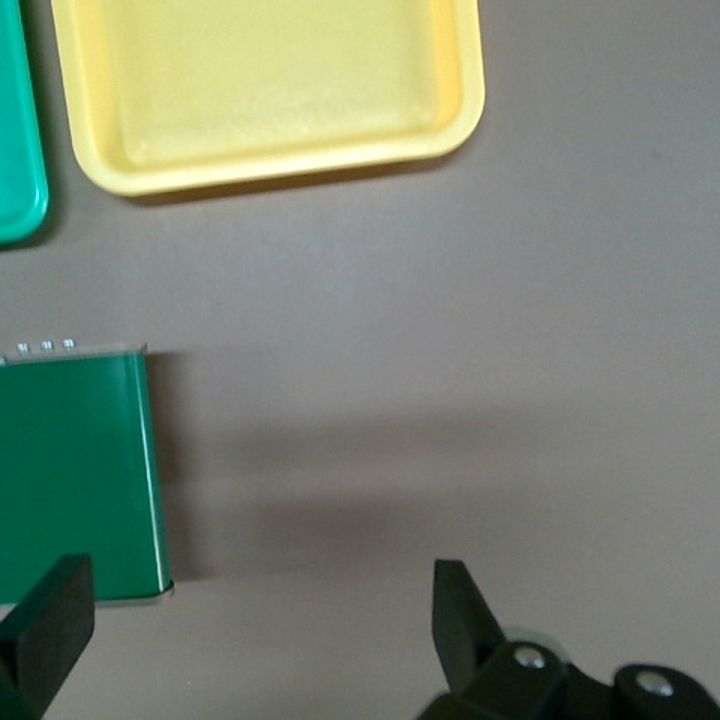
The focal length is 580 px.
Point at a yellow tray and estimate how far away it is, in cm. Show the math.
Location: (273, 75)
Endpoints: (66, 99), (483, 99)
Apparent size = 483 − 66 = 417 px
Physical size ≈ 26.6 cm
Depth = focal length × physical size / apparent size = 580 × 26.6 / 417 = 37.0 cm
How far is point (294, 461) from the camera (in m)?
0.415
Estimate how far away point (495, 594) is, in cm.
41.8
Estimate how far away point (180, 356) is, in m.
0.411
